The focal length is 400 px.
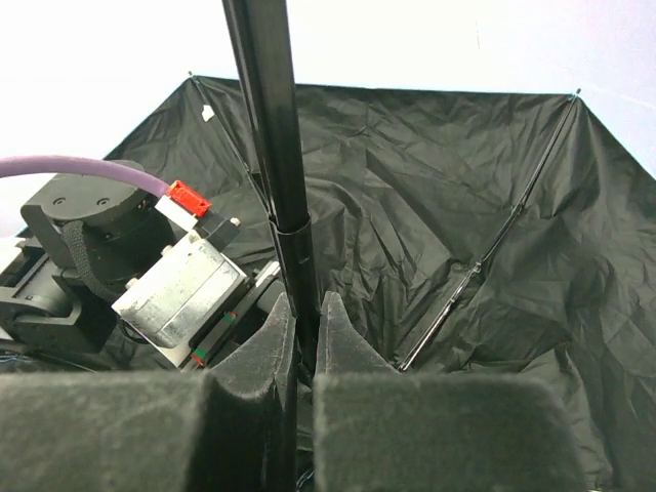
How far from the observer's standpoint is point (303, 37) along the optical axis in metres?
0.605

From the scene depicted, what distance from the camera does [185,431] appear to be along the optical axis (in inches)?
1.28

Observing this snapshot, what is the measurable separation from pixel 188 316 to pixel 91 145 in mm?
552

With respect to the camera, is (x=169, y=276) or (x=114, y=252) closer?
(x=169, y=276)

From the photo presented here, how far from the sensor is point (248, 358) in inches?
3.38

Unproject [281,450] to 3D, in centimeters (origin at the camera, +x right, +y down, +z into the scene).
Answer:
(-0.8, 3.1, 6.2)

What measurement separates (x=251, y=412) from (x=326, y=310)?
7.7cm

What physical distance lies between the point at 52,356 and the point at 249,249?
0.934ft

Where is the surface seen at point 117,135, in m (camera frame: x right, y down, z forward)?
(-0.323, -0.170, 0.604)

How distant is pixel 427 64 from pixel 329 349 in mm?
696

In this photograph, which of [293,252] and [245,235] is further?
[245,235]

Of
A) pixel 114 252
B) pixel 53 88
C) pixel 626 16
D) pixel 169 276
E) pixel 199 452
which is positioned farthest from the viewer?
pixel 53 88

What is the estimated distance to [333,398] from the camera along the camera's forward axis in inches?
1.28

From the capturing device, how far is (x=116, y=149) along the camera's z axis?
60.1cm

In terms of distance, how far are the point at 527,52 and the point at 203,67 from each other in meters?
0.469

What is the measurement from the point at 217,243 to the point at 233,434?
0.460 ft

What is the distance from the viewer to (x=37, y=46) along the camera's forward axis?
518 millimetres

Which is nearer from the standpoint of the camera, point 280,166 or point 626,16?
point 280,166

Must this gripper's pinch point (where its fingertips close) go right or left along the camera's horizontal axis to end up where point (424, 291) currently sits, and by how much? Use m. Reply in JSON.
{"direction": "right", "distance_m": 0.118}

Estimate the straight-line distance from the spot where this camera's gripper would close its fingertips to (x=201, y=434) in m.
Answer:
0.113

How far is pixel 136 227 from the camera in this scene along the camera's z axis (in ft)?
0.712

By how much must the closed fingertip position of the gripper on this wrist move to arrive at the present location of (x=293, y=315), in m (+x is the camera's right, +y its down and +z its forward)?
(-0.004, -0.001, -0.037)

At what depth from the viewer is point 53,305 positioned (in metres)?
0.243

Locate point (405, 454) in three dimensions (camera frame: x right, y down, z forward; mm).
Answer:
(6, 15, 30)

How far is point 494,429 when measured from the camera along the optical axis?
31 mm

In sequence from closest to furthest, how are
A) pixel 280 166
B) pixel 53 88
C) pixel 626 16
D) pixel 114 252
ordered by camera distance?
1. pixel 280 166
2. pixel 114 252
3. pixel 626 16
4. pixel 53 88

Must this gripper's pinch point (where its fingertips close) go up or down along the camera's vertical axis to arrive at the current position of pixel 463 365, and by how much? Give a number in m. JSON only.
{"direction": "down", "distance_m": 0.109}
